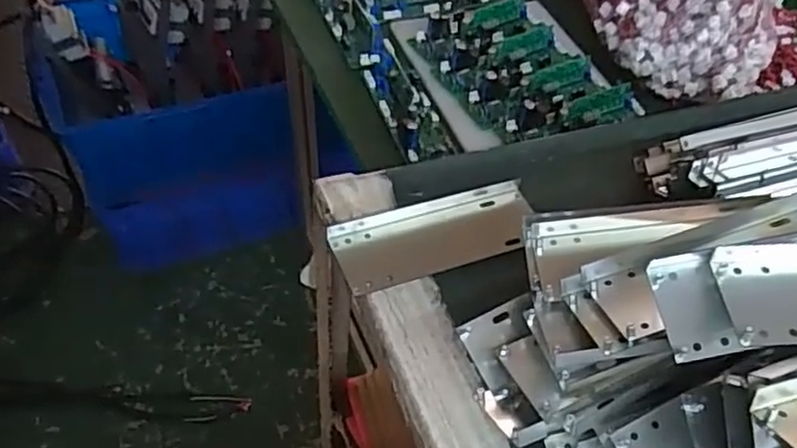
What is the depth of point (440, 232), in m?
0.54
